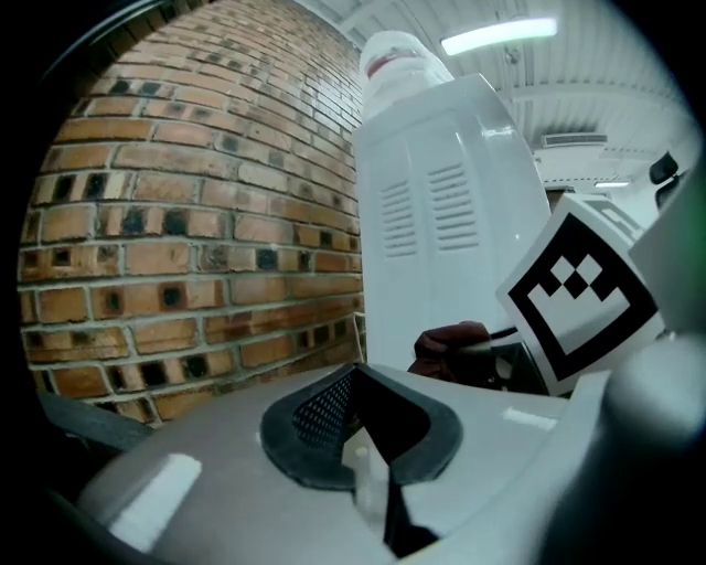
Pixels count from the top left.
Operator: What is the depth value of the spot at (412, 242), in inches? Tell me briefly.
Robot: In camera coordinates, the spot at (412, 242) has a depth of 9 in.
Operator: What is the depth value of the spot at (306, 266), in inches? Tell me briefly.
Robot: In camera coordinates, the spot at (306, 266) has a depth of 15 in.
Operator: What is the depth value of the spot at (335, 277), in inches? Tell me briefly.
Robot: In camera coordinates, the spot at (335, 277) has a depth of 17 in.
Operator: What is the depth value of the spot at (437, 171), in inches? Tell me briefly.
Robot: In camera coordinates, the spot at (437, 171) has a depth of 8 in.
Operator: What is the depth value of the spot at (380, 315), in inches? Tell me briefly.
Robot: In camera coordinates, the spot at (380, 315) has a depth of 10 in.
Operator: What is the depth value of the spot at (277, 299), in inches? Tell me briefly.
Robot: In camera coordinates, the spot at (277, 299) has a depth of 13 in.
